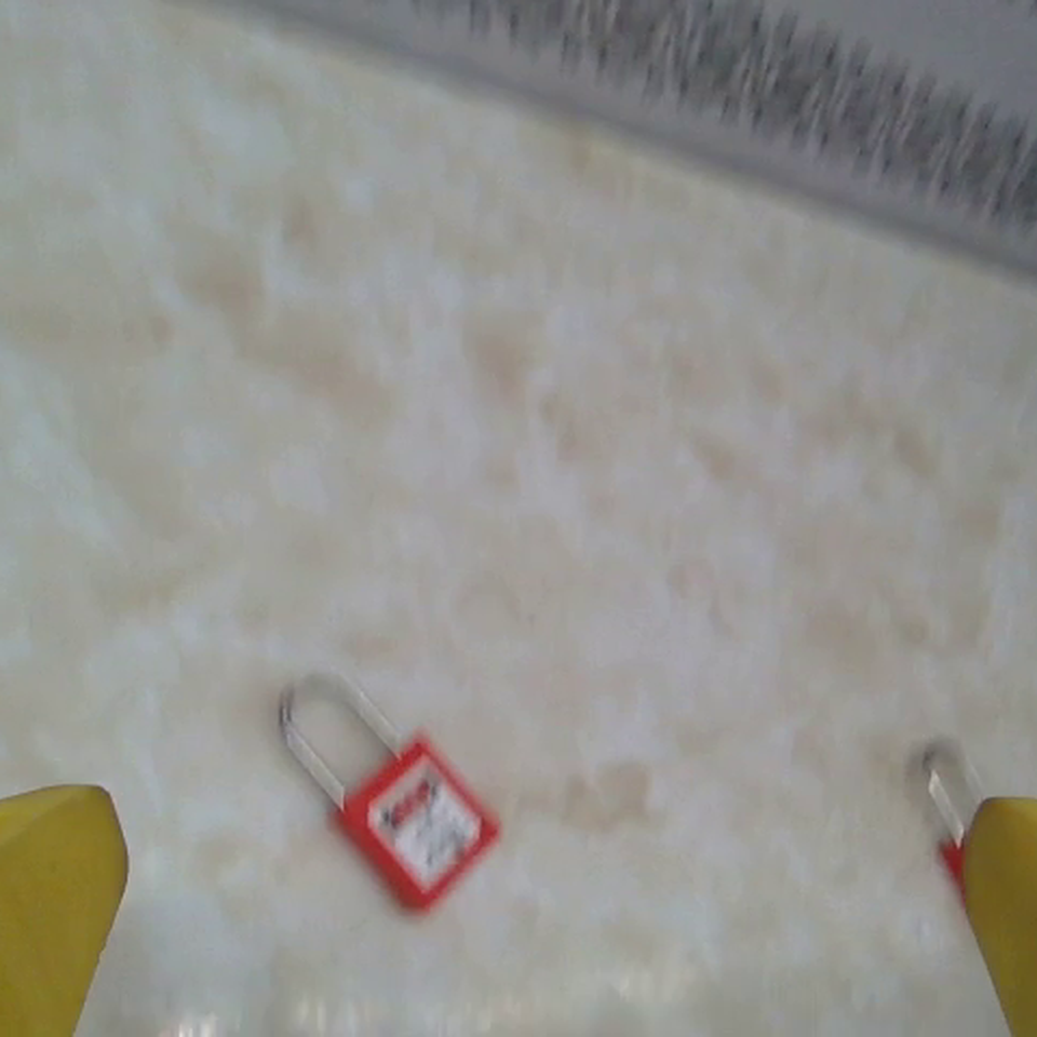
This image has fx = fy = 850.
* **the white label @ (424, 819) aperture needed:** 3.3cm.
